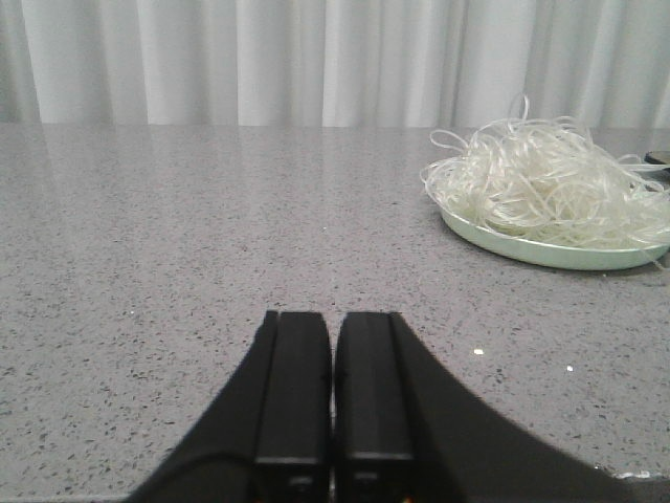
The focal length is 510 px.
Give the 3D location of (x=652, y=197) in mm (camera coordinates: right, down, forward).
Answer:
(208, -20, 340)

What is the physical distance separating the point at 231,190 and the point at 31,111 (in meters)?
0.461

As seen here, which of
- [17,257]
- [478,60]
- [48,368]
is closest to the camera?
[48,368]

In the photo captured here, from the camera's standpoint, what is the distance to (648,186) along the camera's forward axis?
36.7 centimetres

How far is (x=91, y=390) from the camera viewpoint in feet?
0.768

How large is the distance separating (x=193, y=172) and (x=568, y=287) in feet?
1.249

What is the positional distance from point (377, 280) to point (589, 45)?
0.633 m

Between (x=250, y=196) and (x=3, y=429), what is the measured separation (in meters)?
0.295

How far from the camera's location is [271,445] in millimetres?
73

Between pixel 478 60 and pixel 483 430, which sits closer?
pixel 483 430

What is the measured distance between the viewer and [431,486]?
0.068m

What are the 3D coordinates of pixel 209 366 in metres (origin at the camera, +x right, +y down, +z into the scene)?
(-0.061, 0.067, 0.251)

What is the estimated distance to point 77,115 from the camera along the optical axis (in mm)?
761

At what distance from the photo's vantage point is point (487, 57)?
77.0cm

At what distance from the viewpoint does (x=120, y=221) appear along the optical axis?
1.367ft

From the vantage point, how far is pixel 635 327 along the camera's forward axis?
29.1 cm

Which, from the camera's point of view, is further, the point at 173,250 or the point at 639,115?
the point at 639,115

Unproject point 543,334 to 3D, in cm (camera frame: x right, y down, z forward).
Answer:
(11.3, 5.8, 28.2)

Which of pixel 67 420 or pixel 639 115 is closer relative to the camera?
pixel 67 420

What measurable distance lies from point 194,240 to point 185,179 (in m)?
0.154

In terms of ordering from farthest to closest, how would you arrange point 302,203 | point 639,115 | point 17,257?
point 639,115, point 302,203, point 17,257

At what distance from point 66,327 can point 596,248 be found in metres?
0.322

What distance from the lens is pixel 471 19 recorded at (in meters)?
0.760
